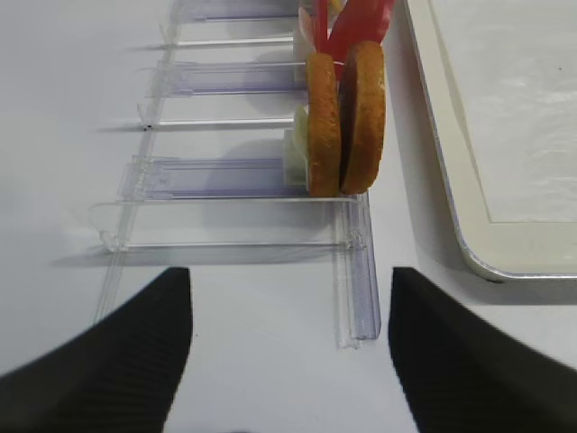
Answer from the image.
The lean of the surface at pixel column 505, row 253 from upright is 89°.
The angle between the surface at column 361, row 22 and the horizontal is 47°.
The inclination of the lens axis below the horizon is 59°.
